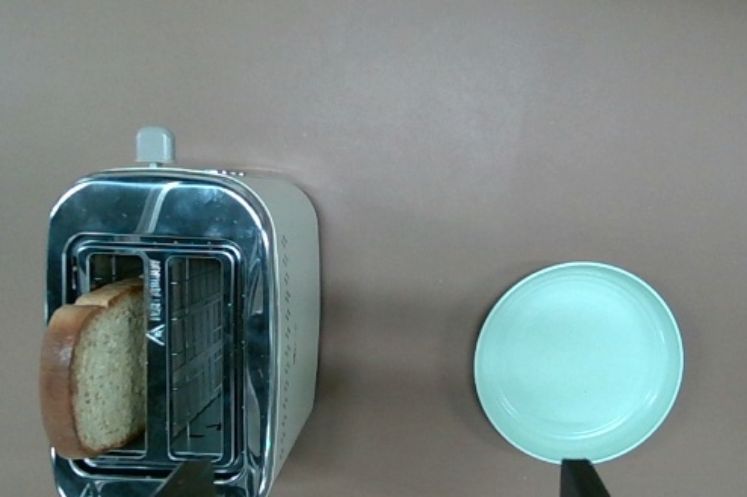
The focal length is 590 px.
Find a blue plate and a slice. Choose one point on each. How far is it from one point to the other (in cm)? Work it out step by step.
Blue plate: pixel (578, 349), depth ≈ 56.8 cm
Slice: pixel (94, 345), depth ≈ 35.8 cm
Gap in the image plane ≈ 35.3 cm
Depth gap = 56.8 - 35.8 = 21.0 cm
Total distance = √(gap in the image plane² + depth gap²) = √(35.3² + 21.0²) = 41.1 cm
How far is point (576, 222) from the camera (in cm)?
56.1
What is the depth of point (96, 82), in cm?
54.4
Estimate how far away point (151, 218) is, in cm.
37.4
